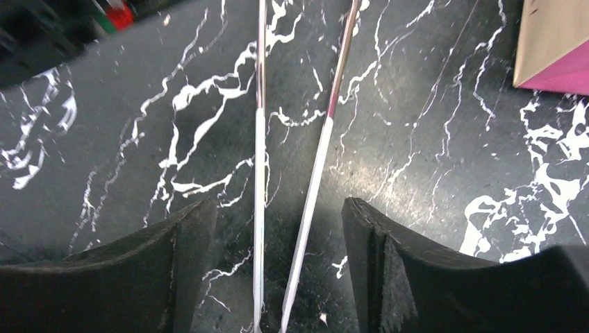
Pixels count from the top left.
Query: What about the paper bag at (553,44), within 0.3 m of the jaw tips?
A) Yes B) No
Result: A)
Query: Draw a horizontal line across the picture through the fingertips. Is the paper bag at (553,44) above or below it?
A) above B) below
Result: A)
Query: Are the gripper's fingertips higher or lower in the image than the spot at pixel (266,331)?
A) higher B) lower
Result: A)
